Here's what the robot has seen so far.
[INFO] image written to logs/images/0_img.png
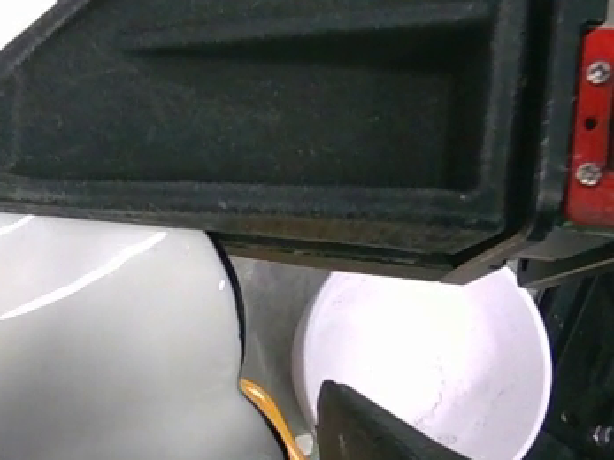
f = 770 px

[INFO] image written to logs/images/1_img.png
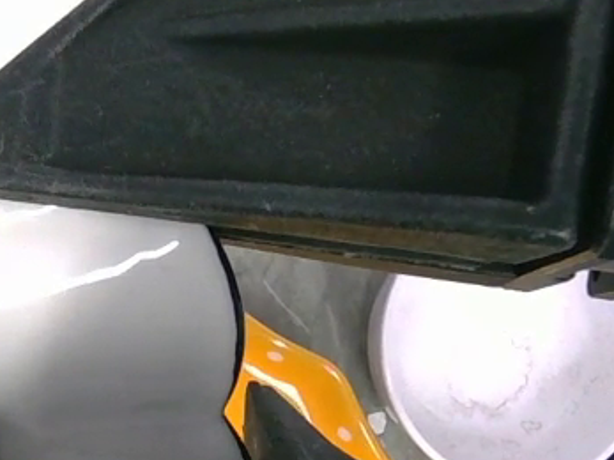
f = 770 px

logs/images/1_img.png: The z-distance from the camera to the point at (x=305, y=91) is 98 mm.
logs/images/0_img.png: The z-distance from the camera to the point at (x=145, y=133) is 103 mm.
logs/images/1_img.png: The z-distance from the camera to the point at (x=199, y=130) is 99 mm.
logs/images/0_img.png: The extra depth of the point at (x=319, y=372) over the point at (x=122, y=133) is 215 mm.
